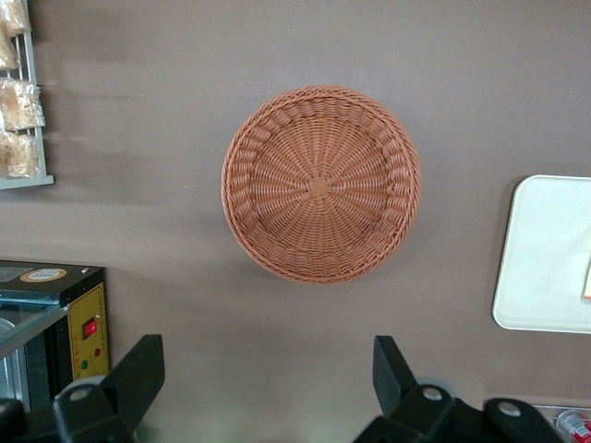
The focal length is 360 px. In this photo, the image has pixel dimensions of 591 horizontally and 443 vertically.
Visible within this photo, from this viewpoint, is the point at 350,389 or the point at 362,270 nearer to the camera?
the point at 362,270

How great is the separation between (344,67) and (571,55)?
0.334 meters

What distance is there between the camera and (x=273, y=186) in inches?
22.55

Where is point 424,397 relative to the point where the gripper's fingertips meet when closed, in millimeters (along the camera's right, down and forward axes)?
(48, -3, -62)

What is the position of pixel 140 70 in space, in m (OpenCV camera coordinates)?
(-0.243, -0.241, 0.550)

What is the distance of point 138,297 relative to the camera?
630 mm

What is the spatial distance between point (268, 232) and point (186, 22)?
34.0 centimetres

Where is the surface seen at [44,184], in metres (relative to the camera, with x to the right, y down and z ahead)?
(-0.419, -0.070, 0.589)

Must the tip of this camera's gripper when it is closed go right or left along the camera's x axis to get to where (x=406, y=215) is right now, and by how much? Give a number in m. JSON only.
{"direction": "right", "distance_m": 0.174}

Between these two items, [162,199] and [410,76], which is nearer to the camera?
[410,76]

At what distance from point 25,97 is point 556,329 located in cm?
93.6

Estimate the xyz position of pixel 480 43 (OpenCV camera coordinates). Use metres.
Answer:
(0.272, -0.272, 0.530)

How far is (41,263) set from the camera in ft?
2.001

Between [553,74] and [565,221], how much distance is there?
23.2 cm

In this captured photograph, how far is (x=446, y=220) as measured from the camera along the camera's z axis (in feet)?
1.926

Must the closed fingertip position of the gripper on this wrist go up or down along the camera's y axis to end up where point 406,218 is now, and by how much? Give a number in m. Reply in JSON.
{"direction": "up", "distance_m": 0.064}

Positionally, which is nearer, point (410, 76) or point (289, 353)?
point (410, 76)

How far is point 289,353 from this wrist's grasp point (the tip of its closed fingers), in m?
0.514

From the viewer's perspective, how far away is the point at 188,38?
1.767ft

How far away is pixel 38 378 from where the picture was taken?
0.523 m

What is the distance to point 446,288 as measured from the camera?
2.008 feet

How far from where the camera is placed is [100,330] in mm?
608

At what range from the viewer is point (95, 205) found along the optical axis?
23.49 inches

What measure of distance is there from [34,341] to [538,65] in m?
0.841

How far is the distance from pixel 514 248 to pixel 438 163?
19.6cm
